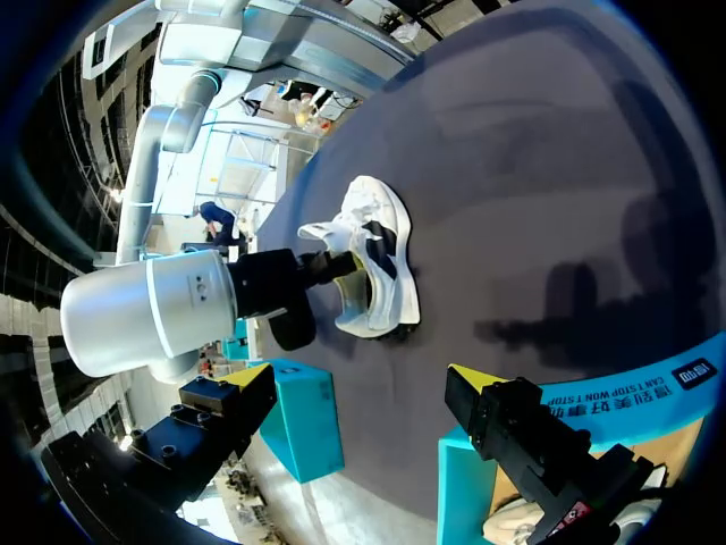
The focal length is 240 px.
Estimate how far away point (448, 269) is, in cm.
32.9
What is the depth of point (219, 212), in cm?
301.8
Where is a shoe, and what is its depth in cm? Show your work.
Position in the image: (371, 226)
Edge pixels: (343, 201), (396, 327)
Apparent size = √((396 − 343)² + (327 − 201)²) = 137 px
Real size ≈ 21.3 cm
Depth = focal length × real size ÷ apparent size = 240 × 21.3 ÷ 137 = 37.3 cm
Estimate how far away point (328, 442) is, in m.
0.51
